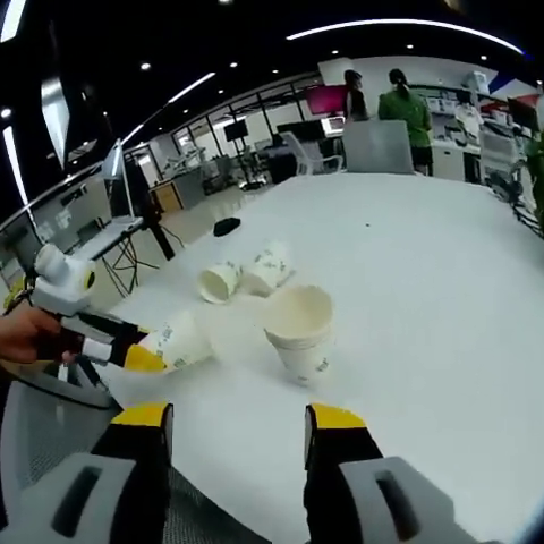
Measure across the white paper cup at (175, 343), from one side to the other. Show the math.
Real size ~ 5.7 cm
Edge pixels: (163, 326), (191, 363)
Size in the image = sqrt((191 - 163)**2 + (363 - 326)**2) = 46 px
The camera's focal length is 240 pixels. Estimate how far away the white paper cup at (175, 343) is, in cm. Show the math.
Depth = focal length * real size / size in the image = 240 * 5.7 / 46 = 29.7 cm
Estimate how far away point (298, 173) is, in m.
2.120
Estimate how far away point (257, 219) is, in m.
0.736
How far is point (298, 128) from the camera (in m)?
3.197
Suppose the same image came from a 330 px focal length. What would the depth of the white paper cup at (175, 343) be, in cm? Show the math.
Depth = focal length * real size / size in the image = 330 * 5.7 / 46 = 40.9 cm
